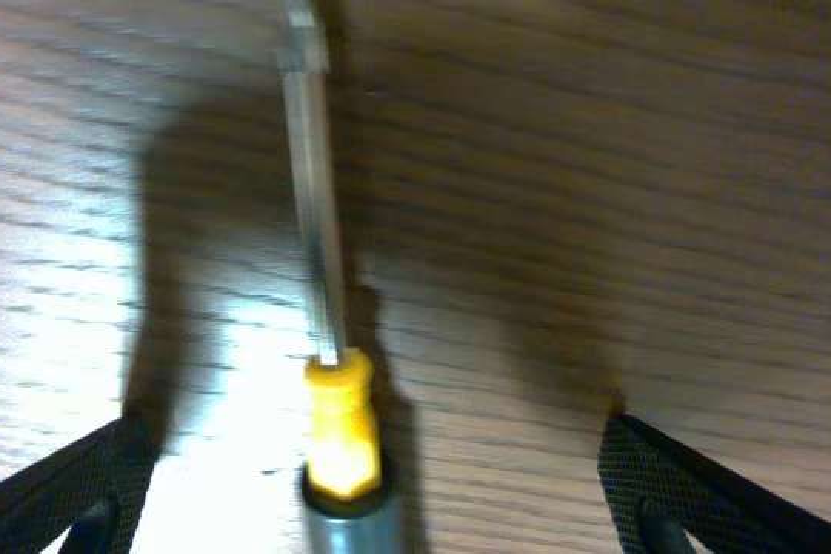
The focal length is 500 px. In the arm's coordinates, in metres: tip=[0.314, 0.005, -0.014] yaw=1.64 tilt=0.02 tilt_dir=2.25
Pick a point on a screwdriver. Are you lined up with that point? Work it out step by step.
Screwdriver: at (350, 491)
Going straight down, the gripper lands at: (369, 458)
Offset right in the picture ≈ -0.004 m
Offset up in the picture ≈ 0.004 m
Picture right, in the arm's axes = (cos(yaw), sin(yaw)) = (cos(1.64), sin(1.64)) = (-0.069, 0.998)
Picture up, in the arm's axes = (-sin(yaw), cos(yaw)) = (-0.998, -0.069)
Move = offset right * picture right + offset up * picture up = -0.004 * (-0.069, 0.998) + 0.004 * (-0.998, -0.069) = (-0.004, -0.004) m
New position = tip + move = (0.314, 0.005) + (-0.004, -0.004) = (0.310, 0.001) m
Distance to move = sqrt((-0.004)^2 + (-0.004)^2) = 0.006 m
Lined up (within 0.02 m)? 0.006 < 0.02, so yes
